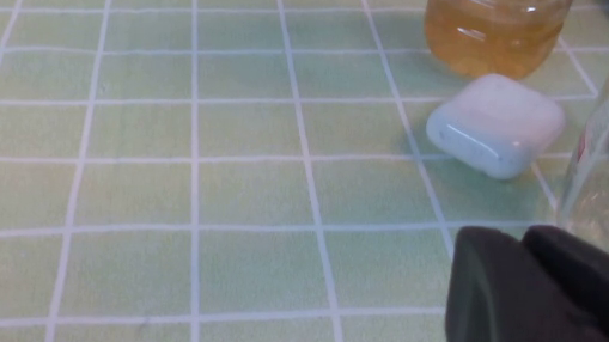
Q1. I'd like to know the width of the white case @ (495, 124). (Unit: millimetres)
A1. 42 millimetres.

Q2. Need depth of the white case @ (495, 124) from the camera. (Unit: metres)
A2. 0.300 metres.

